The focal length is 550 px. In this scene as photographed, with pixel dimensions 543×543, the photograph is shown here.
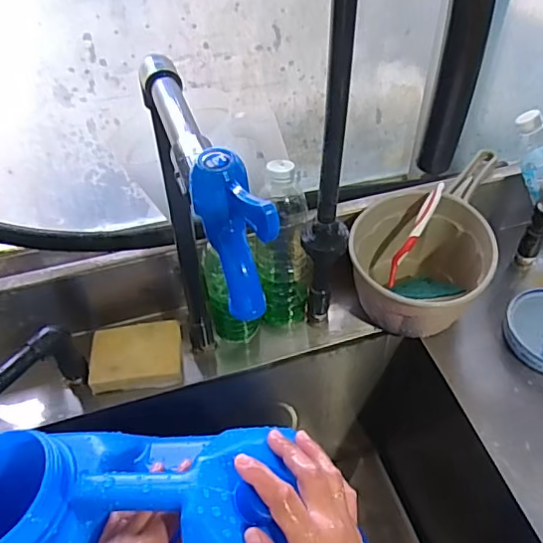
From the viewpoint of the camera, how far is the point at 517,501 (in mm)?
542

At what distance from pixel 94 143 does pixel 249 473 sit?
0.47m

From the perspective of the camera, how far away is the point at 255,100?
0.71 metres

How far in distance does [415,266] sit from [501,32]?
1.046 ft

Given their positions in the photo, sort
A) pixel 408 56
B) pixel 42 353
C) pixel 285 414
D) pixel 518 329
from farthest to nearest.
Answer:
pixel 285 414 → pixel 408 56 → pixel 518 329 → pixel 42 353

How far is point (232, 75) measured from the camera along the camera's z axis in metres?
0.68

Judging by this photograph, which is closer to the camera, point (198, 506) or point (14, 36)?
point (198, 506)

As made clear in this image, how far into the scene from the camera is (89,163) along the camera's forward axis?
2.326 feet

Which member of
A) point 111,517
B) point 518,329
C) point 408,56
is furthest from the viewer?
point 408,56

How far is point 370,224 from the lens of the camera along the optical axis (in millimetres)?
701

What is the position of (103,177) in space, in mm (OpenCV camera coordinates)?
(-216, -121, 729)

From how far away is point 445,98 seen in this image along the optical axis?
0.893ft

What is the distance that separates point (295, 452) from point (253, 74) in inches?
18.26

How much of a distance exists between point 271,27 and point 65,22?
22.5cm

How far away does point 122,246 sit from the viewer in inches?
25.85

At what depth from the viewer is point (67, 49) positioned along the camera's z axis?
61.2 centimetres

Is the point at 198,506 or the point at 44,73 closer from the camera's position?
the point at 198,506

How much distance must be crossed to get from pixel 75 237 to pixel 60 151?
13.2 cm

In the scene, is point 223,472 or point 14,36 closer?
point 223,472

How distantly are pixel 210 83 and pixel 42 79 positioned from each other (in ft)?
0.61

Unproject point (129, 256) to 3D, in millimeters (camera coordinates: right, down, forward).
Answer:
(-167, -18, 663)

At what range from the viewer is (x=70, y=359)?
0.63m

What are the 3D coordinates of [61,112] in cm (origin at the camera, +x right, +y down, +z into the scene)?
(-24.3, -18.4, 65.8)
